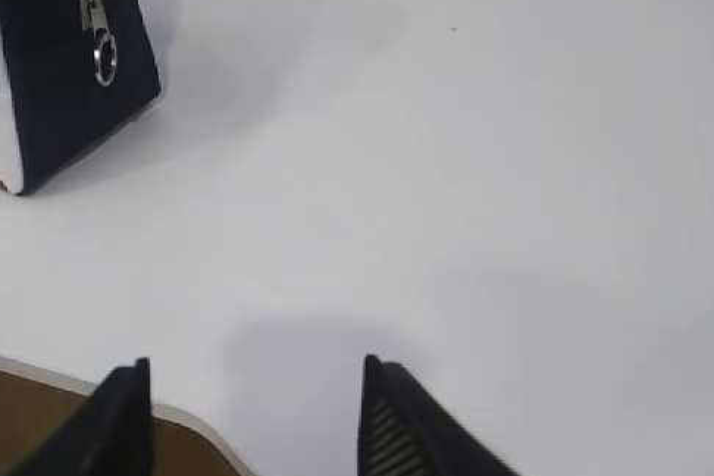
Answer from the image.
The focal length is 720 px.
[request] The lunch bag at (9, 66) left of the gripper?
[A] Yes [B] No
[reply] A
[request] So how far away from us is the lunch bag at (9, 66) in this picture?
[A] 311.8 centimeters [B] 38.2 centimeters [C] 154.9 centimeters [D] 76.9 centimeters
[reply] B
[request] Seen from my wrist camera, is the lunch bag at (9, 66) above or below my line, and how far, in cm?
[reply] 0.8 centimeters up
